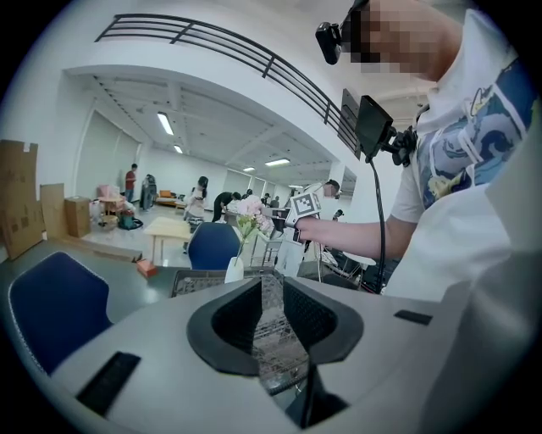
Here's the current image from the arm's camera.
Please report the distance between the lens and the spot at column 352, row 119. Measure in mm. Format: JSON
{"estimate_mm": 4288}
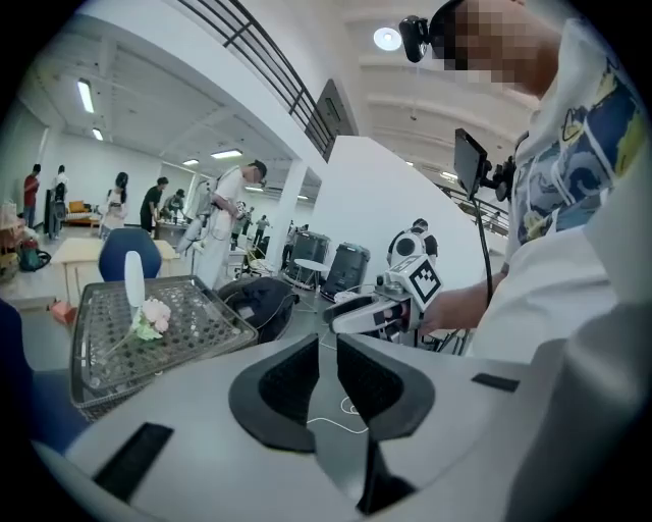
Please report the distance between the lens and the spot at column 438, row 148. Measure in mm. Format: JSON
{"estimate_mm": 4297}
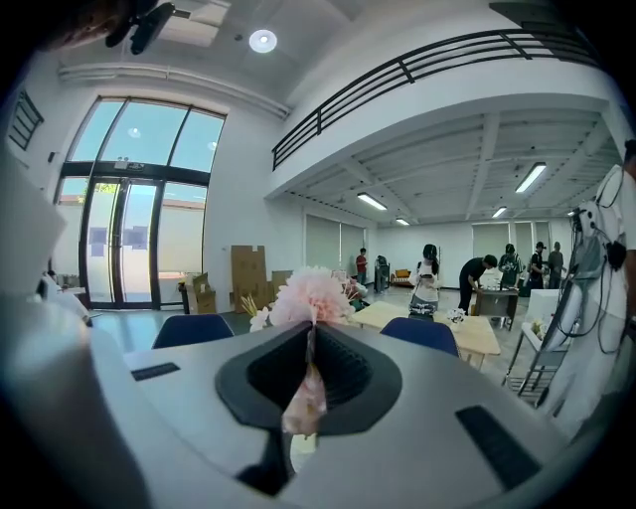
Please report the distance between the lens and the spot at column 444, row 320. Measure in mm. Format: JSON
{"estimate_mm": 1081}
